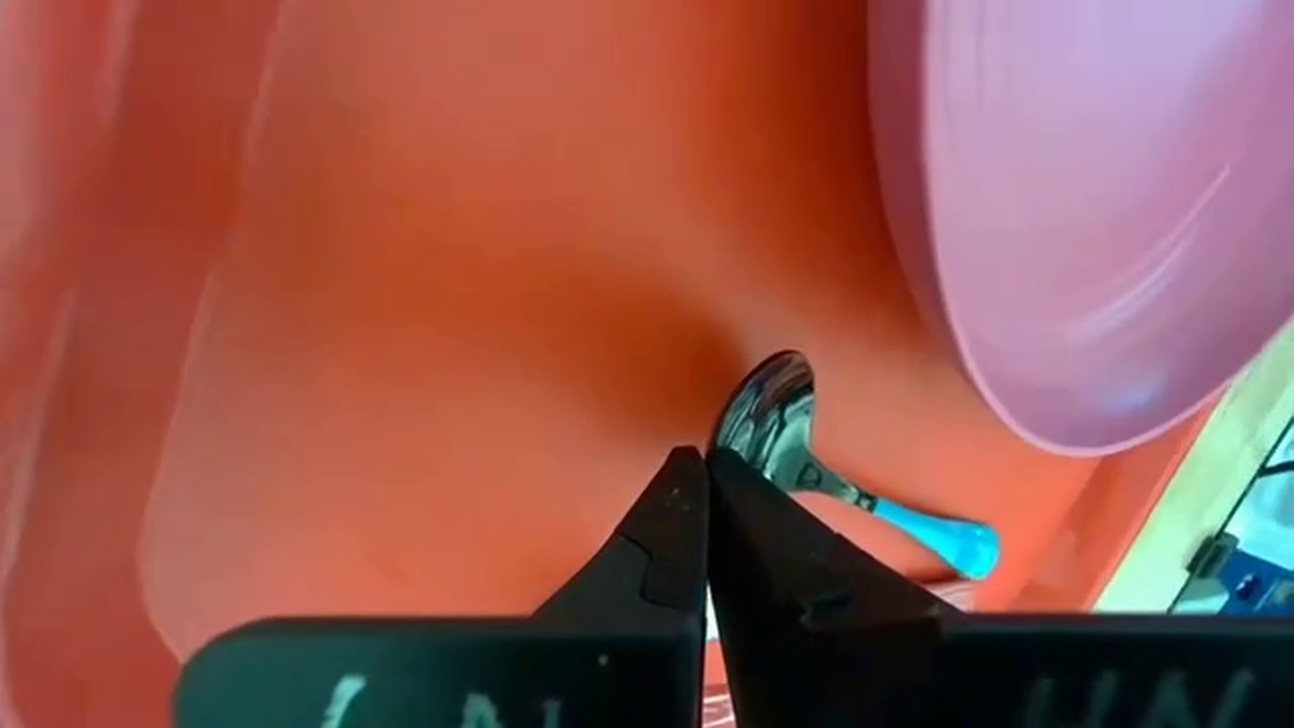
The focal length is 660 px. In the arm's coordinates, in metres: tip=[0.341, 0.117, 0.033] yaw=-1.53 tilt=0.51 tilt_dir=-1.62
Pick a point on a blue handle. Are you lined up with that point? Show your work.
Blue handle: at (963, 542)
Where the gripper would land: (627, 412)
Error right in the image ≈ 0.128 m
Error up in the image ≈ -0.081 m
Image right, in the arm's axes = (cos(yaw), sin(yaw)) = (cos(-1.53), sin(-1.53)) = (0.041, -0.999)
Image up, in the arm's axes = (-sin(yaw), cos(yaw)) = (0.999, 0.041)
Move = error right * image right + error up * image up = 0.128 * (0.041, -0.999) + (-0.081) * (0.999, 0.041) = (-0.076, -0.131) m
Goal = tip + move = (0.341, 0.117) + (-0.076, -0.131) = (0.265, -0.014) m
Length of the move = sqrt((-0.076)^2 + (-0.131)^2) = 0.151 m
Lined up (within 0.02 m)? 0.151 >= 0.02, so no
